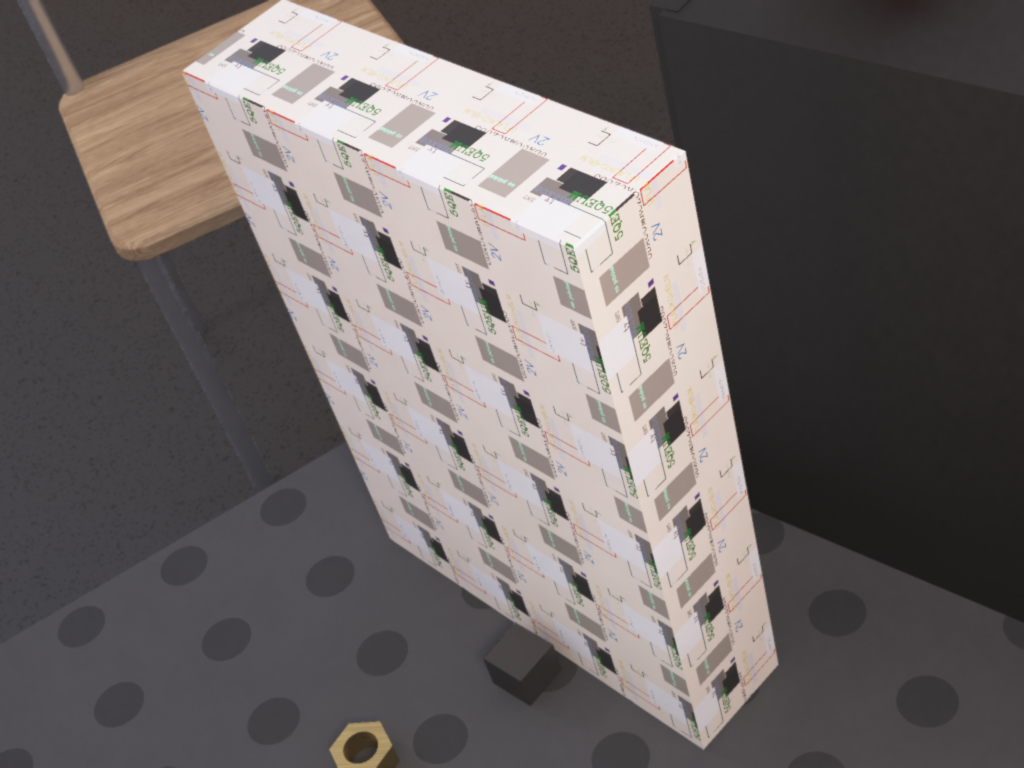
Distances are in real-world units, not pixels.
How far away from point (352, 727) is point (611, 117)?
197.0cm

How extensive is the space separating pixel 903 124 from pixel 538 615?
29.3 centimetres

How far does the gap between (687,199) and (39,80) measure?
281.3cm

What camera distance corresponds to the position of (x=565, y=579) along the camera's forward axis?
2.145 feet

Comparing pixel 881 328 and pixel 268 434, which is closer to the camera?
pixel 881 328

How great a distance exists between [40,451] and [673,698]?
1.82 metres

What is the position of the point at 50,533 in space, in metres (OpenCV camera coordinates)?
(-0.650, 0.210, 2.180)

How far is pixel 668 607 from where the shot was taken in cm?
59.7

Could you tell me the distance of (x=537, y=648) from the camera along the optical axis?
0.70 m

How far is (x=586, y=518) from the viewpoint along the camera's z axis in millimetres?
595

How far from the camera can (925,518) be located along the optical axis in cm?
67.1

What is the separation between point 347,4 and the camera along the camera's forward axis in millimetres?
2096

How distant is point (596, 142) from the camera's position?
50.1cm

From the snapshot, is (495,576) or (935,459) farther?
(495,576)

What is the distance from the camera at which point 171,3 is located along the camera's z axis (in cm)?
317.3

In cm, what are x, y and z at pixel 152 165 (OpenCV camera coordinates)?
(-44.8, -27.2, 192.9)

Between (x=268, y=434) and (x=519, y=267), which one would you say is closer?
(x=519, y=267)
